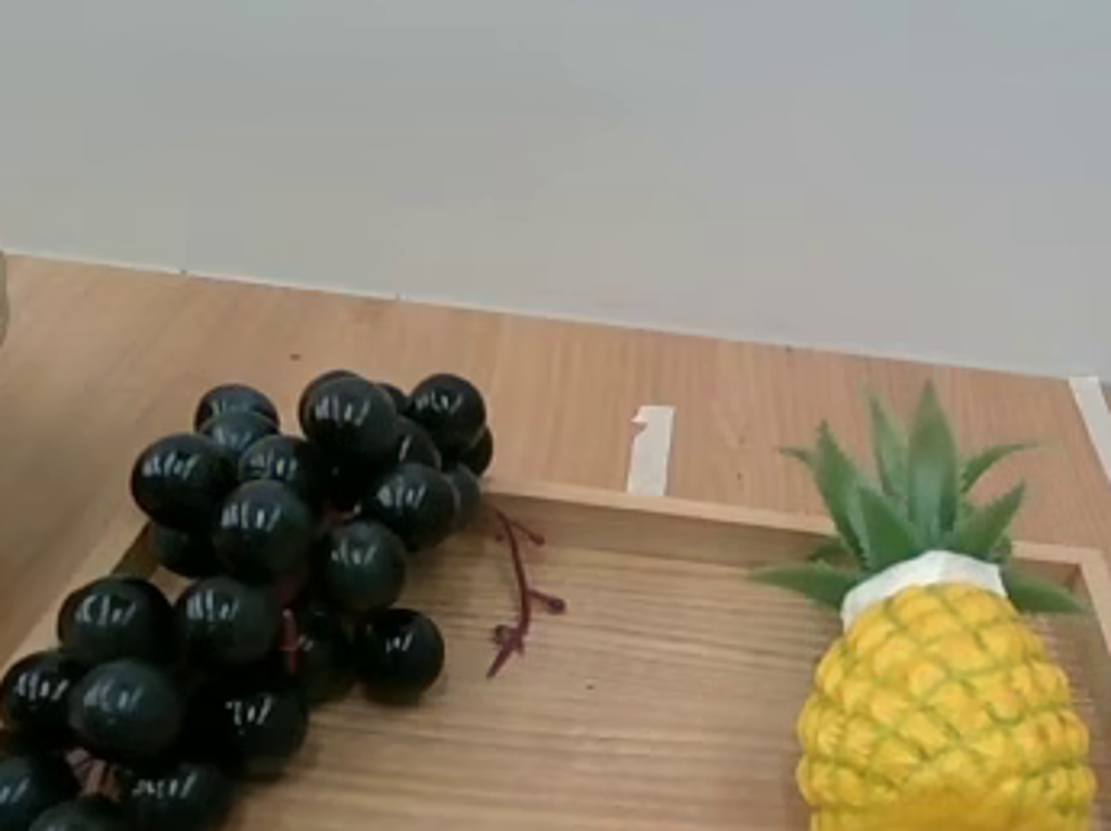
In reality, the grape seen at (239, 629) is 20 millimeters wide.
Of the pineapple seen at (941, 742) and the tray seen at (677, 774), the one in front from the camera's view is the pineapple.
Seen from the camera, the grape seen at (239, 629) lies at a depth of 251 millimeters.
